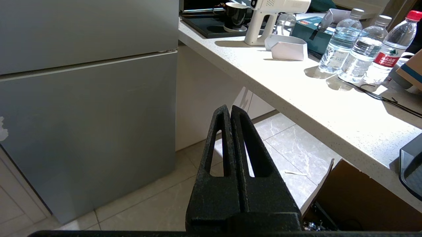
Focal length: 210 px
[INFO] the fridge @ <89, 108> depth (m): 0.74
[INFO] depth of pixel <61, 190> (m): 0.87
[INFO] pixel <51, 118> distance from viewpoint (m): 0.68
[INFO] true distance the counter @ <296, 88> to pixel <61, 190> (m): 0.98
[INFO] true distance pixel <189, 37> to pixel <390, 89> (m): 0.70
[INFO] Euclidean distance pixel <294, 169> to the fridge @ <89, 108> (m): 1.26
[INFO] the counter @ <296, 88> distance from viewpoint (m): 0.60
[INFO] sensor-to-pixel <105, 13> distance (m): 0.61
